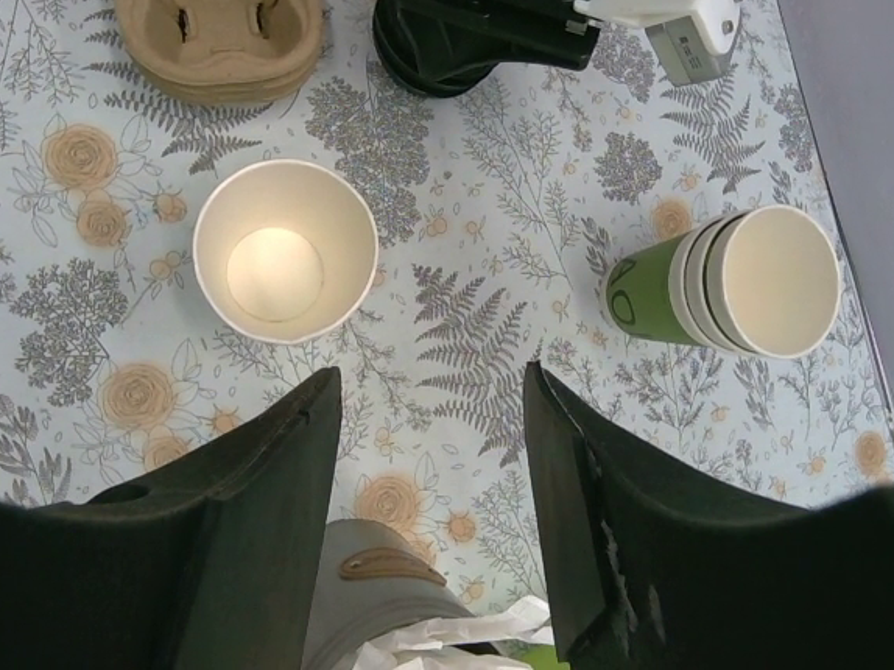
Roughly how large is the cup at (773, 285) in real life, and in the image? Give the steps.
Physical size ≈ 8.6 cm
Endpoints: (773, 206), (773, 357)
Size in pixels = 357 − 206 = 151 px
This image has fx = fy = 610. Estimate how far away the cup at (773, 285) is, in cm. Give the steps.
Depth = focal length × physical size ÷ size in pixels = 610 × 8.6 ÷ 151 = 34.7 cm
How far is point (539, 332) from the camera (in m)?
0.454
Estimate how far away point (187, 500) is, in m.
0.070
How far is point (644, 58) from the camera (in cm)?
50.2
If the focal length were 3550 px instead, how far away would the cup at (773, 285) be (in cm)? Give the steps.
Depth = focal length × physical size ÷ size in pixels = 3550 × 8.6 ÷ 151 = 202.2 cm
